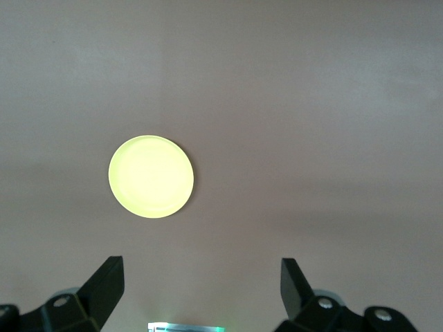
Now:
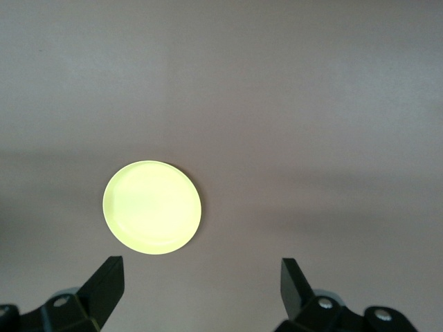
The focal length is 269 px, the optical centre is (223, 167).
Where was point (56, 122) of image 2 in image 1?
[67, 103]
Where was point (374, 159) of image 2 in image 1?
[341, 132]
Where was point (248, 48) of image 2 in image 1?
[231, 38]
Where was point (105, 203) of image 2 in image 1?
[111, 173]
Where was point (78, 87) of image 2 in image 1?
[86, 73]
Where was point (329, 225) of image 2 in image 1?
[303, 191]
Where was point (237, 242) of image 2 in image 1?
[224, 207]
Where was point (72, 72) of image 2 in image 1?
[81, 60]
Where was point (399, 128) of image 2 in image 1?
[361, 105]
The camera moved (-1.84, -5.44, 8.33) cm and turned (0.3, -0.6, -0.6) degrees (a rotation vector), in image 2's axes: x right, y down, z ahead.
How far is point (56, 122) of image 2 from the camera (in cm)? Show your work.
Match in image 1: (67, 103)
Lens distortion: small
Corrected for the turn = (67, 103) rotated by (-0.3, 0.6, 0.6) degrees = (72, 103)
Shift in y = 103 − 122 = -19 px
Pixels from centre = 103 − 167 = -64 px
Depth = (focal length × move down − pixels from centre × move ahead) ÷ shift = (269 × (-5.44) − (-64) × 8.33) ÷ (-19) = (-1463.36 − (-533.12)) ÷ (-19) = -930.24 ÷ (-19) = 49.0 cm
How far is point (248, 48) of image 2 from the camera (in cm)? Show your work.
Match in image 1: (231, 38)
Lens distortion: small
Corrected for the turn = (231, 38) rotated by (-0.3, 0.6, 0.6) degrees = (235, 40)
Shift in x = 235 − 248 = -13 px
Pixels from centre = 235 − 223 = 12 px
Depth = (focal length × move right − pixels from centre × move ahead) ÷ shift = (269 × (-1.84) − 12 × 8.33) ÷ (-13) = (-494.96 − 99.96) ÷ (-13) = -594.92 ÷ (-13) = 45.8 cm
